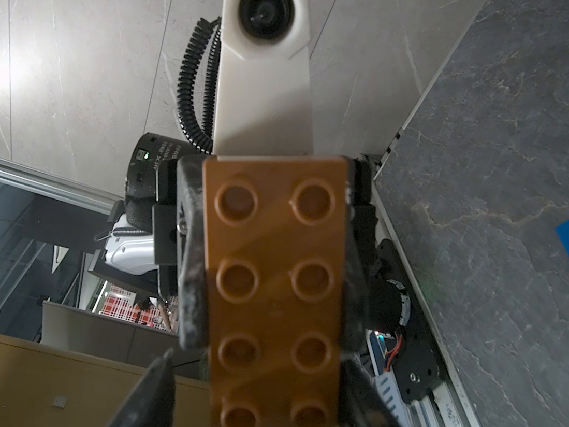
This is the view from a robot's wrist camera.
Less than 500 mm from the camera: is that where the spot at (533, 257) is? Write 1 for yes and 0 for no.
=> 1
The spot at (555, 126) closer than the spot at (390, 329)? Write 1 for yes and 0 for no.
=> 1
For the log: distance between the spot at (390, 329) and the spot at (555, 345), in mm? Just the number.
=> 182
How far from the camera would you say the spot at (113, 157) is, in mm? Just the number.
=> 699
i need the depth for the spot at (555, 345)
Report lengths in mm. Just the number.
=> 314
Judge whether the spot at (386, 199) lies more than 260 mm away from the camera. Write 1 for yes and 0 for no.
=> 1
